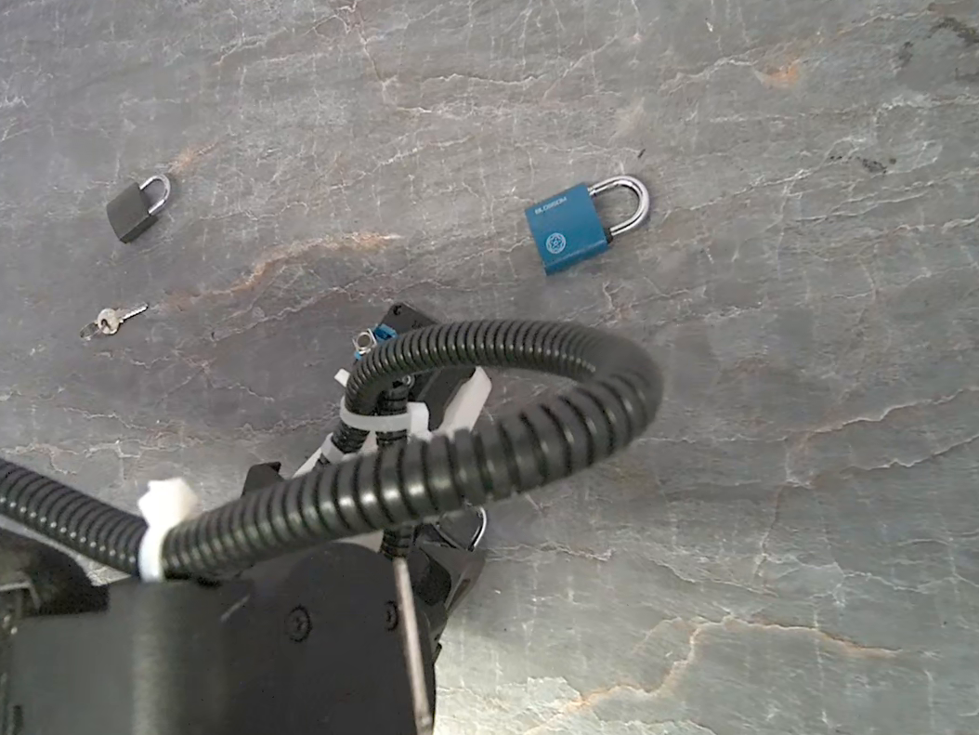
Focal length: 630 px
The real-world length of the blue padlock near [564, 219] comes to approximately 7cm.
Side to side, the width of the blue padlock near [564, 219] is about 4cm.
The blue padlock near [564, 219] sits 33cm from the camera.
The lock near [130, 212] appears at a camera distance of 44cm.
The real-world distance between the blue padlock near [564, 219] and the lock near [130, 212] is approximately 31cm.
